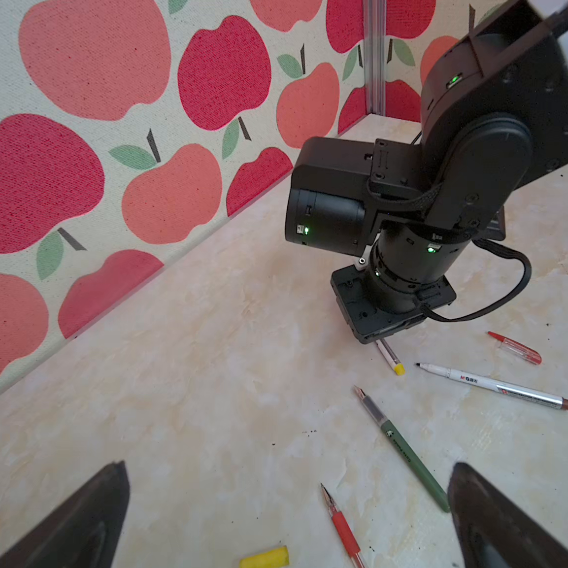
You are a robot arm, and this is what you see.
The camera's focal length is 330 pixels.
If you push the white pen located at 485,383 sideways from its left side, as seen from the camera, does it move away from the gripper or toward the gripper?
away from the gripper

Should the gripper head left in the camera's view if it wants to get sideways closer to the dark green pen located at 433,487?
no

